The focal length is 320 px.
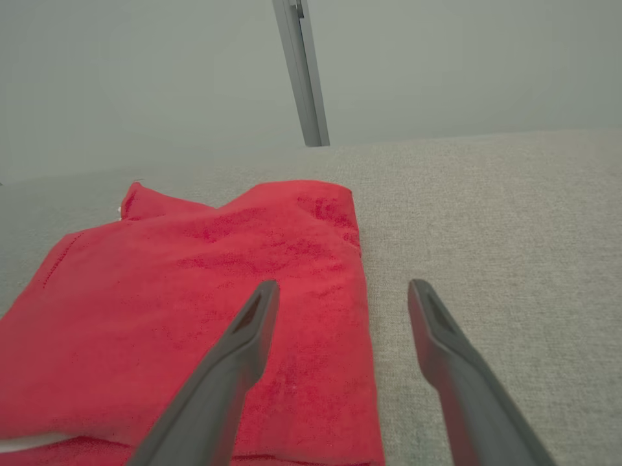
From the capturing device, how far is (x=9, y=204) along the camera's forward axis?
42.8 centimetres

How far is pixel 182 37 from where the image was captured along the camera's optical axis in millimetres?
652

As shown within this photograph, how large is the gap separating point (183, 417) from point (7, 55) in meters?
1.028

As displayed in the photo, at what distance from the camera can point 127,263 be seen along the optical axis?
0.181 m

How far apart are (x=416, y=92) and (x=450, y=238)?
0.489 meters

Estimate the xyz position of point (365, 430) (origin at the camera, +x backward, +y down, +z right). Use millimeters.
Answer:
(-111, 73, 20)

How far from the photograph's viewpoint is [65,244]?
9.06 inches

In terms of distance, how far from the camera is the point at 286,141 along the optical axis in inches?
29.22

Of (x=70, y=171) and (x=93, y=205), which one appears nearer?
(x=93, y=205)

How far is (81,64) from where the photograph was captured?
72.7 cm

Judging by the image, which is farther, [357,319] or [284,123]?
[284,123]

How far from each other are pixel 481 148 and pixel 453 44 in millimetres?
335

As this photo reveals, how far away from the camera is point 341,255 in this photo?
0.538 ft

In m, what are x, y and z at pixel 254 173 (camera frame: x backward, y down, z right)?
(-0.350, -0.063, -0.059)

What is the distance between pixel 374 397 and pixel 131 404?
0.096 m

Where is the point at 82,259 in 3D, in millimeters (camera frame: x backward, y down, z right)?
(-204, 16, -140)

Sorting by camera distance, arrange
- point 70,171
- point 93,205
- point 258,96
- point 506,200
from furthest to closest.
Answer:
point 70,171 → point 258,96 → point 93,205 → point 506,200

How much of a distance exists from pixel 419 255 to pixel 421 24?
509 mm

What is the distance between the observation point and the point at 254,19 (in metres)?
0.607

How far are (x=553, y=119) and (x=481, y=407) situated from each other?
700mm

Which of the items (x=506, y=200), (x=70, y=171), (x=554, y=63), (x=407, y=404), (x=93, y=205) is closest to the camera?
(x=407, y=404)

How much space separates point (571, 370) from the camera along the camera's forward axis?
126mm

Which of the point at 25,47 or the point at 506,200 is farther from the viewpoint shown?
the point at 25,47
